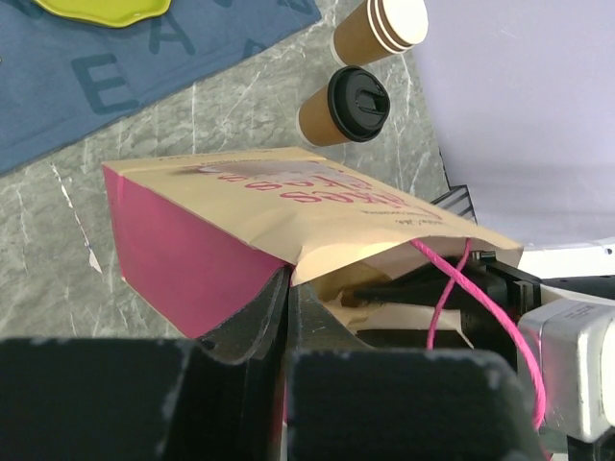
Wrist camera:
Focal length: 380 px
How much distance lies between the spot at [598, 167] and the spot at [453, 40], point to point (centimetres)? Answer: 31.8cm
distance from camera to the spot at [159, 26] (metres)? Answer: 0.396m
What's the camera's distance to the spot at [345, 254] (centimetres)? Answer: 14.1cm
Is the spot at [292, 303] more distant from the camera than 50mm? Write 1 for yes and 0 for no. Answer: 1
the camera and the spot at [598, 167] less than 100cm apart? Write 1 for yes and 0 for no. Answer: 1
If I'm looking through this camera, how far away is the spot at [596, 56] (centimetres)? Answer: 52.8cm
